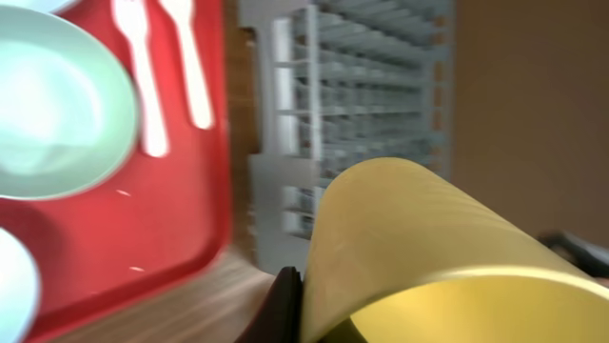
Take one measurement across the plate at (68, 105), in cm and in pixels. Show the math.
Physical size ≈ 11.5 cm
Edge pixels: (68, 23), (68, 194)
Apparent size = 194 − 23 = 171 px
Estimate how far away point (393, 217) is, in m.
0.084
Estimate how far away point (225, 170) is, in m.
0.349
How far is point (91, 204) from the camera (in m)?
0.261
